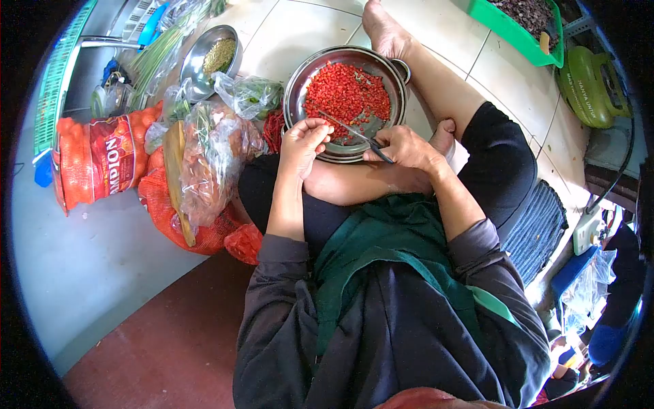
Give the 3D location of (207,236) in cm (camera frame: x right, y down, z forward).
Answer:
(-36.6, 7.7, 52.9)

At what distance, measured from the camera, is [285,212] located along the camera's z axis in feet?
1.156

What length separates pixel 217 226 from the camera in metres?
0.541

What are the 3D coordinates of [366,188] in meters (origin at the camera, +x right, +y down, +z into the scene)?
(0.071, -0.047, 0.437)

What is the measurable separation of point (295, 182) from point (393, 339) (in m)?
0.278

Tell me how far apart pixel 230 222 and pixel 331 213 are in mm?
319

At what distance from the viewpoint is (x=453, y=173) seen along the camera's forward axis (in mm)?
297

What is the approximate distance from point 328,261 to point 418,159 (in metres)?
0.240

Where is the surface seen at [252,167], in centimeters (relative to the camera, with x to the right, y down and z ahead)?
(-20.2, -10.8, 48.6)

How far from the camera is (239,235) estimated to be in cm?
55.9

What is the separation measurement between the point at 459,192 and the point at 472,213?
0.041 metres

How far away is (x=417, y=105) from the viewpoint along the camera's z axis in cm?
41.8

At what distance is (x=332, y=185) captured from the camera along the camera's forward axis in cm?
42.4

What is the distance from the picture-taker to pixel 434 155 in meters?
0.299

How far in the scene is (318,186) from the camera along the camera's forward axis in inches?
16.54

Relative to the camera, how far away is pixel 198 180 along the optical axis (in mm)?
391
